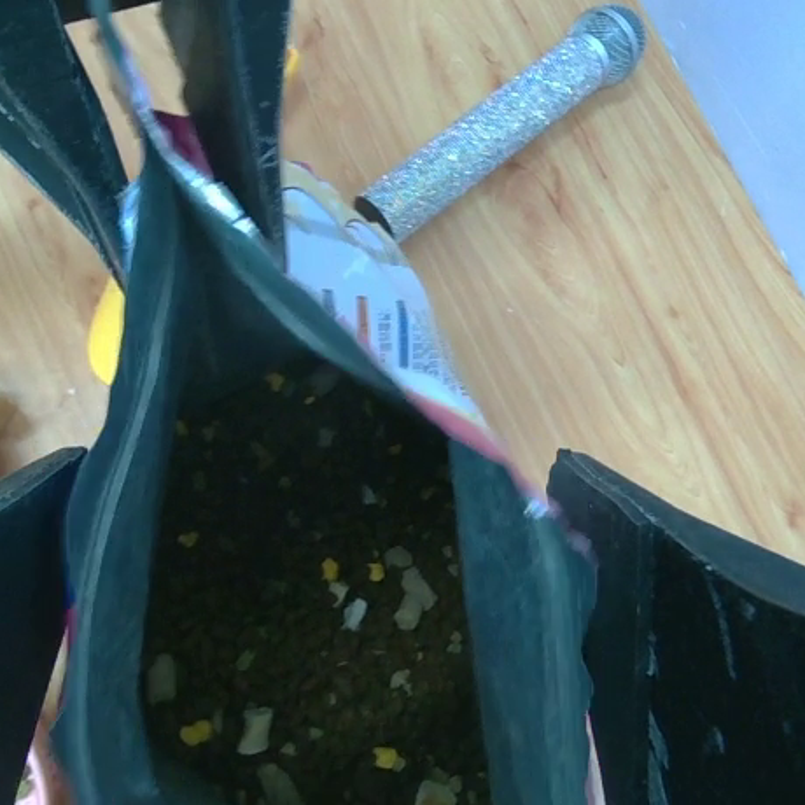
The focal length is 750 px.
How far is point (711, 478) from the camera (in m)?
0.476
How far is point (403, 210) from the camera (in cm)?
44.2
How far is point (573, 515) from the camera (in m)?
0.129
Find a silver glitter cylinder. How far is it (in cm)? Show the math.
Pixel: (588, 62)
Edges: (486, 99), (524, 145)
Size in pixels = sqrt((524 - 486)**2 + (145 - 99)**2) = 60 px
Physical size ~ 3.7 cm
Distance = focal length * physical size / size in pixels = 750 * 3.7 / 60 = 46.2 cm
